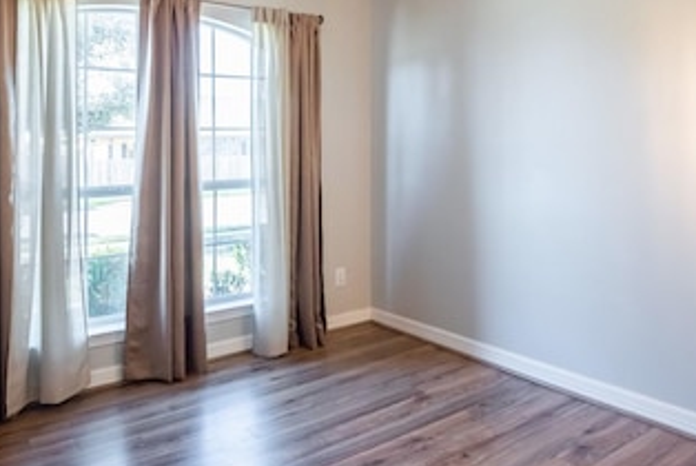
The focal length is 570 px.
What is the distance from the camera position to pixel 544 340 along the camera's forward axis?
127 inches

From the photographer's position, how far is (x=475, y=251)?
11.6 feet

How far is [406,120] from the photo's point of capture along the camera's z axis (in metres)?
3.83

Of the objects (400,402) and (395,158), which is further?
(395,158)

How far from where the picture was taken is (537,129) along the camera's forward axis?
3.07 m

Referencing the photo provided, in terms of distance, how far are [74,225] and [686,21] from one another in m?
3.05

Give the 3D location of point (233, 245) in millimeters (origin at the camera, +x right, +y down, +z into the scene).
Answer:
(-739, 53, 3709)

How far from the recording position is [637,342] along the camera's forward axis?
2825 millimetres

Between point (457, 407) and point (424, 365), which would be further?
point (424, 365)

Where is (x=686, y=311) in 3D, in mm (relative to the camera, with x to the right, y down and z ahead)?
(1495, 326, 2636)

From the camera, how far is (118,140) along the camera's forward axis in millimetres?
3107

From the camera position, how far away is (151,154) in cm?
302

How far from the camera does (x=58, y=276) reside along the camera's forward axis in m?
2.86

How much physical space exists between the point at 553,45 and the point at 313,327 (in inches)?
87.0

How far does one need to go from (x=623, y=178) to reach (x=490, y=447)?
4.49 ft

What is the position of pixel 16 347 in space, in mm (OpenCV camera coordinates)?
(-1583, 521, 2805)

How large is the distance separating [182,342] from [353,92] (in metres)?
1.98

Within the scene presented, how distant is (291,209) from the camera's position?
361 centimetres

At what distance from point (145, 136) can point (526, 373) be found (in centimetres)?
245

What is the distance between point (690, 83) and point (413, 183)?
1.79 meters

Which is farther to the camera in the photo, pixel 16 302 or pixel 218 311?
pixel 218 311
